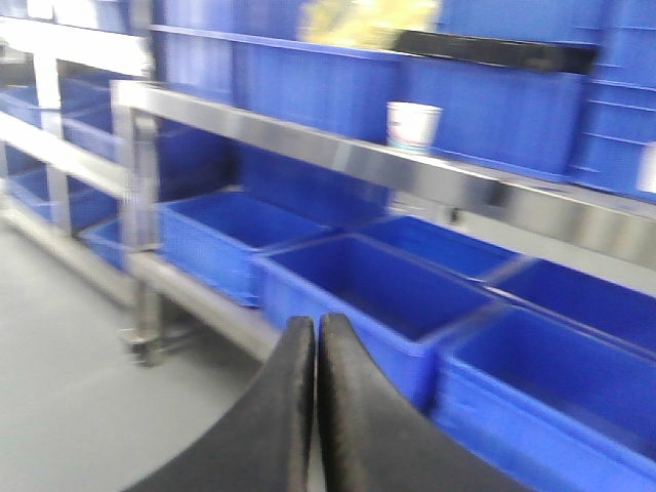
Measured from the camera, pixel [193, 98] sits behind the white cup located at [413, 125] by 34 centimetres.
Pixel [457, 45] is at a depth of 89 centimetres.
Straight-line distance, the white cup located at [413, 125] to pixel [199, 257]: 78 centimetres.
From the viewpoint of this photo, pixel [199, 257] is 141 centimetres away.
From the look of it, pixel [76, 215] is 210 centimetres from the camera.
